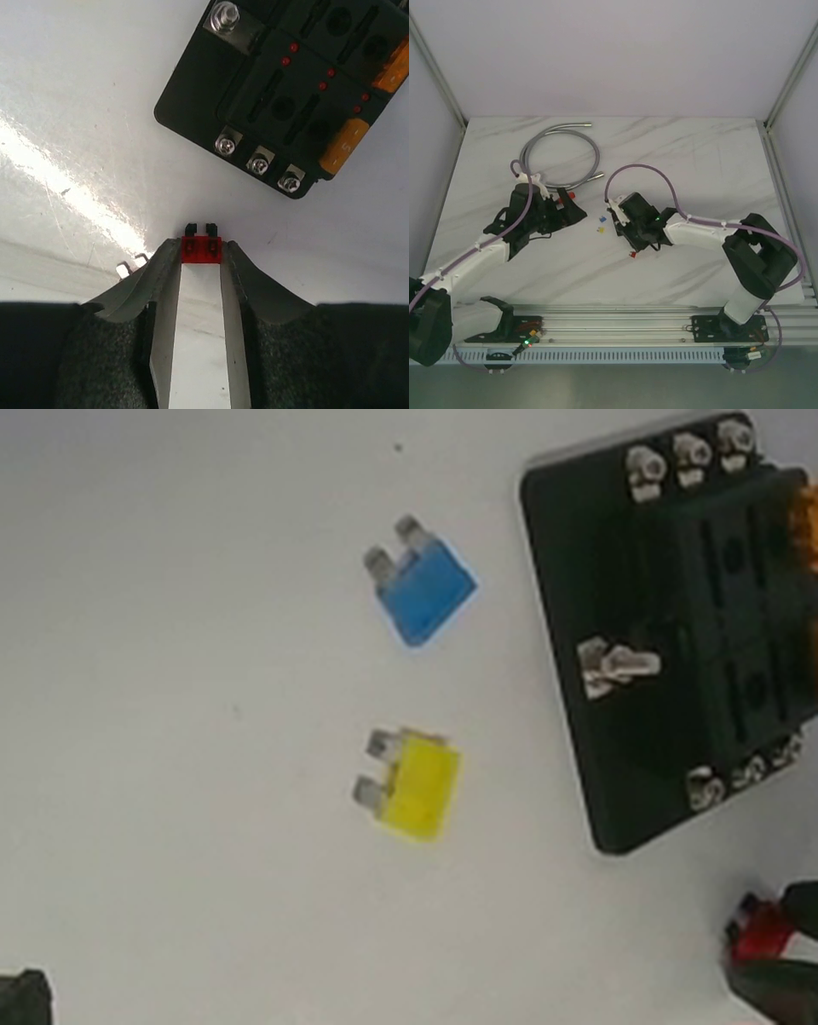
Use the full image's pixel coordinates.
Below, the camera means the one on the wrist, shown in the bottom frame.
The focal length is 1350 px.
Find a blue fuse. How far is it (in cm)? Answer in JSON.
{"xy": [424, 589], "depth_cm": 26.0}
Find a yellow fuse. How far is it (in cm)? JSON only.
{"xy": [417, 788], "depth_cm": 26.3}
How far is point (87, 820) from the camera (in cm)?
22.5
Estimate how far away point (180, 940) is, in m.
0.238
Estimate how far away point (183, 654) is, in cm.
23.3
